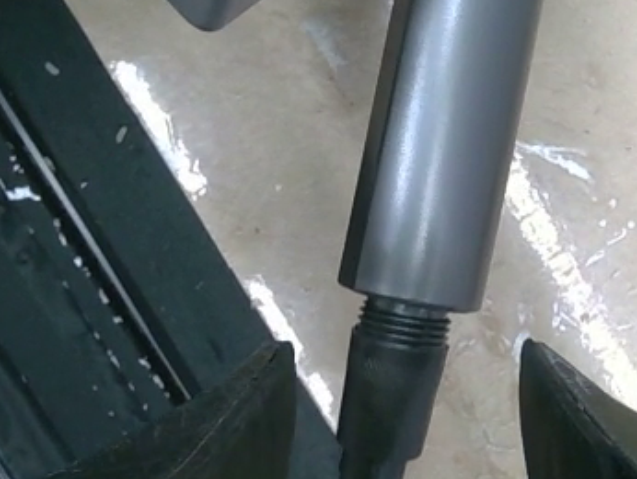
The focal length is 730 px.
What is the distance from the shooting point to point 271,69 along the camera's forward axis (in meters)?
0.254

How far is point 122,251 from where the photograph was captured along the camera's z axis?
261 millimetres

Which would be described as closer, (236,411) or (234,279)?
(236,411)

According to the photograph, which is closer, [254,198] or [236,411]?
[236,411]

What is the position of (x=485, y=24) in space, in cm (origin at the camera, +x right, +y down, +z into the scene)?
(3.1, -4.0, 13.4)

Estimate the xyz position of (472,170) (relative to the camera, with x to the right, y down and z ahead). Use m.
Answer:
(0.029, -0.013, 0.135)

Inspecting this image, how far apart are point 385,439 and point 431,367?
1.7 centimetres

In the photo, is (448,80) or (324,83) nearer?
(448,80)

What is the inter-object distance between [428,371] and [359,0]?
0.153 m

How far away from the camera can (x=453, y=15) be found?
0.134 m

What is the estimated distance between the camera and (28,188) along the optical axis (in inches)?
10.20

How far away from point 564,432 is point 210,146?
184 millimetres

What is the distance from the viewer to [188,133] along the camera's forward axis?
25.7 centimetres

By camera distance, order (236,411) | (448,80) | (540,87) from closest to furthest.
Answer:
(236,411) < (448,80) < (540,87)

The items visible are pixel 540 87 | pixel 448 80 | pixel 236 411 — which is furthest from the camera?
pixel 540 87

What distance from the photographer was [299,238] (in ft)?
0.837

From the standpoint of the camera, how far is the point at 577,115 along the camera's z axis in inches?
9.68

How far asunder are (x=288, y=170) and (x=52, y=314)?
9.4 centimetres

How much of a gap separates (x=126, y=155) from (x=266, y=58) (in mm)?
59

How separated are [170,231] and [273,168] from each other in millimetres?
42

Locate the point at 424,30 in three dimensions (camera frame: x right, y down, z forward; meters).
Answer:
(0.020, -0.039, 0.137)

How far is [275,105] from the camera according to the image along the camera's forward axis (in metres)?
0.255

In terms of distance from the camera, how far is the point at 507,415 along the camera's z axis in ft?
0.822
